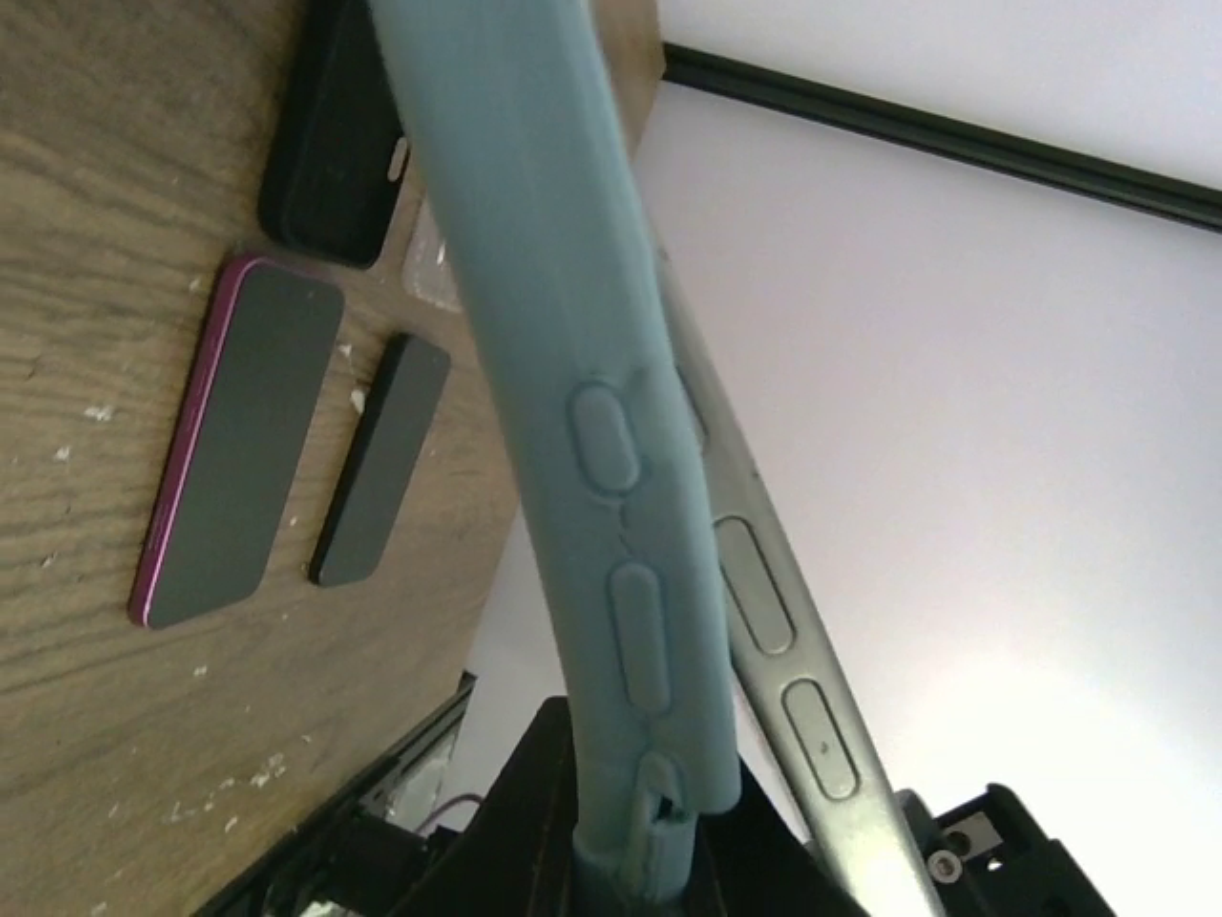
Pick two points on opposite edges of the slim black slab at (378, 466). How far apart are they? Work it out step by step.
Actual size ≈ 14.6 cm
Edge pixels: (336, 585), (424, 340)
Size in pixels = √((424 − 336)² + (585 − 340)²) = 260 px
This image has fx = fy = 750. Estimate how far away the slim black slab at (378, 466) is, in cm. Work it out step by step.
Distance from the camera = focal length × actual size ÷ size in pixels = 750 × 14.6 ÷ 260 = 42.1 cm
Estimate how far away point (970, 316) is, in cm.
80.1
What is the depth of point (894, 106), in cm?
79.3
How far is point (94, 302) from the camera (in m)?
0.218
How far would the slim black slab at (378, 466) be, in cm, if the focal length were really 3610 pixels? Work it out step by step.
Distance from the camera = focal length × actual size ÷ size in pixels = 3610 × 14.6 ÷ 260 = 202.7 cm
